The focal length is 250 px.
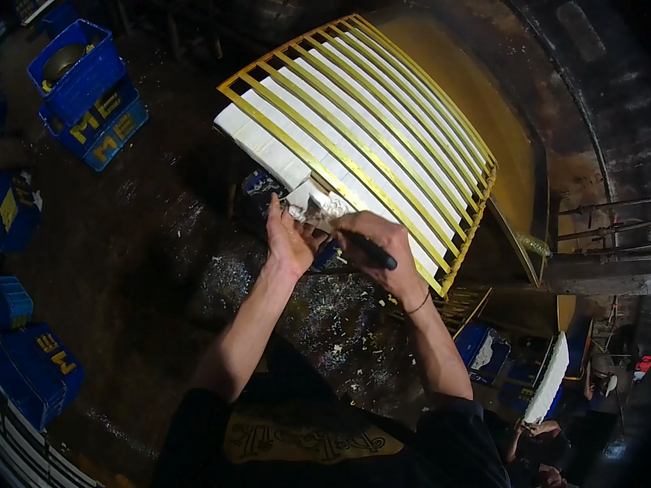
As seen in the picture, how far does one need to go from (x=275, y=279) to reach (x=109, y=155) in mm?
1427

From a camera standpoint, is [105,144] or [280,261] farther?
[105,144]

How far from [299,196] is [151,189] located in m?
1.183

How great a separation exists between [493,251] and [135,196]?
71.78 inches

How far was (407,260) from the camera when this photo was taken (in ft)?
0.990

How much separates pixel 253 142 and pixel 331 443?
0.446 meters

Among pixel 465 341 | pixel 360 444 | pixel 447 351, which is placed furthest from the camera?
pixel 465 341

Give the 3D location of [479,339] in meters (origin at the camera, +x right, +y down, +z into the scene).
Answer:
(1.059, 0.640, 1.387)

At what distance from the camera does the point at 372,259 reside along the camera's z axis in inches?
12.11

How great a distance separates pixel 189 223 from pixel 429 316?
4.054 ft

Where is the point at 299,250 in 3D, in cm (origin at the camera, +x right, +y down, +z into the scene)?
(-4.1, 1.1, 39.4)

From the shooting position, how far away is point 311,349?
1.358m

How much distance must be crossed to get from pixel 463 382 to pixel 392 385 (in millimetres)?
1447

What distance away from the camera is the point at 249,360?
0.319 m

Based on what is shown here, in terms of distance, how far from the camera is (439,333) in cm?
31.2

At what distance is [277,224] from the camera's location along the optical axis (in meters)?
0.375

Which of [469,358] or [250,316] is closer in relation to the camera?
[250,316]

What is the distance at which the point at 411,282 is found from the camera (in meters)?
0.310

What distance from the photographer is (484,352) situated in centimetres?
142.4

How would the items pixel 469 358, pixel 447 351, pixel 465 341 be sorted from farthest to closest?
pixel 465 341 → pixel 469 358 → pixel 447 351

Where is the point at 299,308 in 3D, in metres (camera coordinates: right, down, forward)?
(-0.145, 0.360, 1.373)

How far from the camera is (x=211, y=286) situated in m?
1.193
